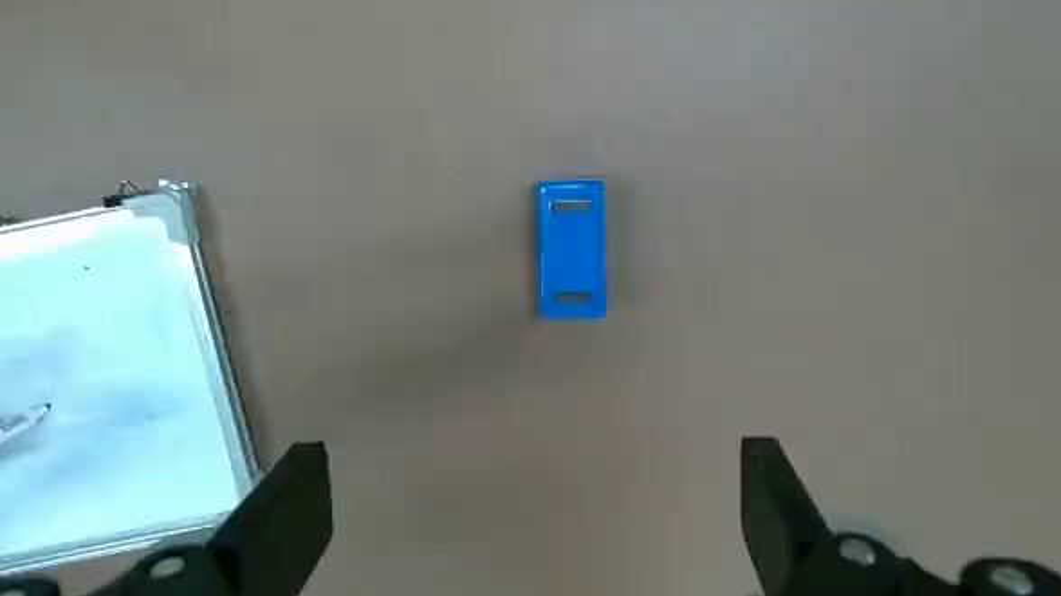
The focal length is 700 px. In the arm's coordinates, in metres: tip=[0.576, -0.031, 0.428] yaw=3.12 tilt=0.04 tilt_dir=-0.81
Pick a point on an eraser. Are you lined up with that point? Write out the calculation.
Eraser: pixel (572, 246)
Where the gripper would land: (584, 224)
Error right in the picture ≈ -0.010 m
Error up in the picture ≈ -0.017 m
Picture right, in the arm's axes = (cos(yaw), sin(yaw)) = (cos(3.12), sin(3.12)) = (-1.000, 0.022)
Picture up, in the arm's axes = (-sin(yaw), cos(yaw)) = (-0.022, -1.000)
Move = error right * picture right + error up * picture up = -0.010 * (-1.000, 0.022) + (-0.017) * (-0.022, -1.000) = (0.010, 0.017) m
New position = tip + move = (0.576, -0.031) + (0.010, 0.017) = (0.586, -0.014) m
Distance to move = sqrt(0.010^2 + 0.017^2) = 0.01972 m
Lined up (within 0.02 m)? 0.01972 < 0.02, so yes
